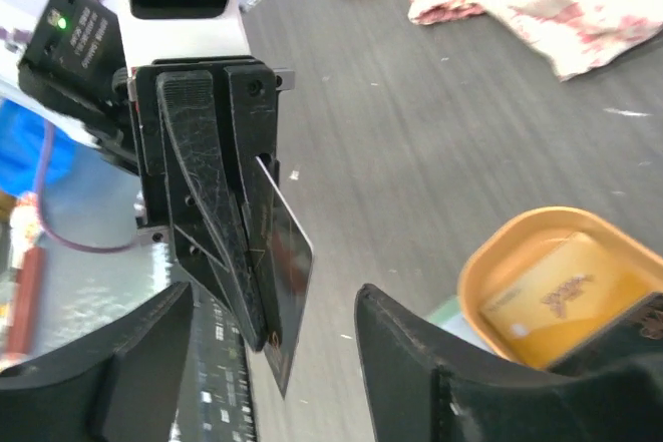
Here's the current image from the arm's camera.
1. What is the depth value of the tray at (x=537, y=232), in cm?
Around 29.7 cm.
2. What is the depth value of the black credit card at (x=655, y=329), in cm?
Around 25.2 cm.
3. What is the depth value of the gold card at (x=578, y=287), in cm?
Around 28.2 cm.
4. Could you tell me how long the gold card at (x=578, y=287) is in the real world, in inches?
Approximately 3.4 in.
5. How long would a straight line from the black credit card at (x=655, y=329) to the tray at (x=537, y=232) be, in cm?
Looks like 8.5 cm.
